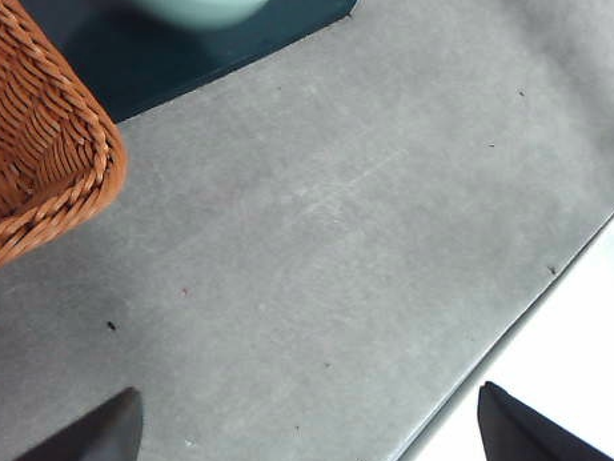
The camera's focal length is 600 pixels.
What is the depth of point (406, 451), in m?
0.355
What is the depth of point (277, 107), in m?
0.405
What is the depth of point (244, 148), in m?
0.382
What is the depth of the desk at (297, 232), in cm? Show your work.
True size ≈ 24.9 cm
Endpoints: (179, 99), (446, 399)
Size in the image = sqrt((446 - 179)^2 + (399 - 99)^2) = 402 px
Depth = focal length * true size / size in the image = 600 * 24.9 / 402 = 37.2 cm
